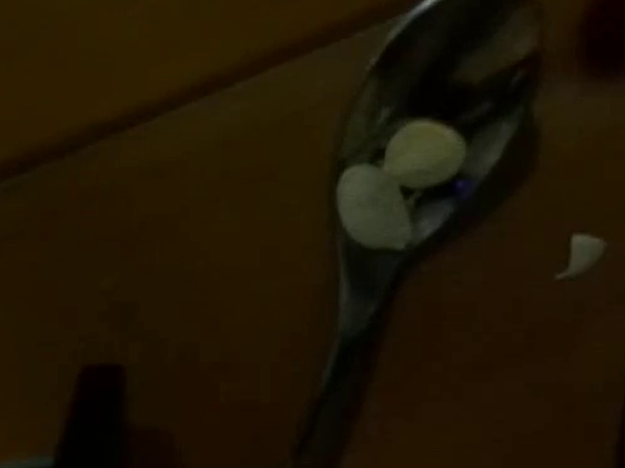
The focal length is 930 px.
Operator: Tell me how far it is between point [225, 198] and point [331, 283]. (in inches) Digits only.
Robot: 1.1
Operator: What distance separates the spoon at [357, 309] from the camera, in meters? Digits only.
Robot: 0.186
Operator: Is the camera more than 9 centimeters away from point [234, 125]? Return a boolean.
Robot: true
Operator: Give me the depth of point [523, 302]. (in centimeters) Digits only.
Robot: 20.1
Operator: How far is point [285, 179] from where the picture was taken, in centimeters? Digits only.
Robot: 17.8
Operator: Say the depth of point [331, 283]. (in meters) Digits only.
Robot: 0.184
